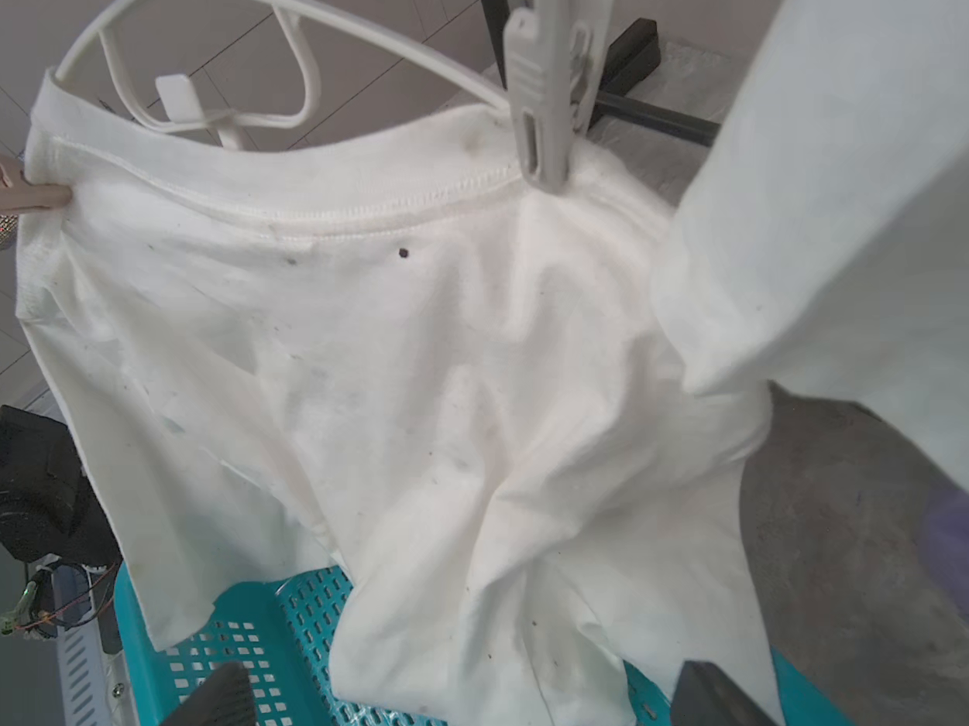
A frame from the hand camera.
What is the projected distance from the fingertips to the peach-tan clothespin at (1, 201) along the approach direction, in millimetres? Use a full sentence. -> To be level with the peach-tan clothespin at (1, 201), the gripper must still advance 180 mm.
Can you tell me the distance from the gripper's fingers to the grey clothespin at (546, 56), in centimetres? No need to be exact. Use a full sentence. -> The Euclidean distance from the gripper fingertips to the grey clothespin at (546, 56) is 13 cm.
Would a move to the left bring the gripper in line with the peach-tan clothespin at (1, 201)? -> yep
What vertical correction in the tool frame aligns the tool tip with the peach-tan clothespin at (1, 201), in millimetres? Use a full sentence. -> The TCP, moving up or down in gripper coordinates to center on the peach-tan clothespin at (1, 201), needs to go 54 mm up.
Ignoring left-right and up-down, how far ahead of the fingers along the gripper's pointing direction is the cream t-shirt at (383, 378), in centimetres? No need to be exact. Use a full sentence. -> Along where the gripper points, the separation between its tips and the cream t-shirt at (383, 378) is 14 cm.
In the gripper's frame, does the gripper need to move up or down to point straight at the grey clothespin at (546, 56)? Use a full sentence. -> For pointing at the grey clothespin at (546, 56), the required vertical shift in the gripper's frame is up.
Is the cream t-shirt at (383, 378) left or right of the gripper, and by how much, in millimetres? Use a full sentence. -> Measured left/right from the fingertips, the cream t-shirt at (383, 378) sits 35 mm left.
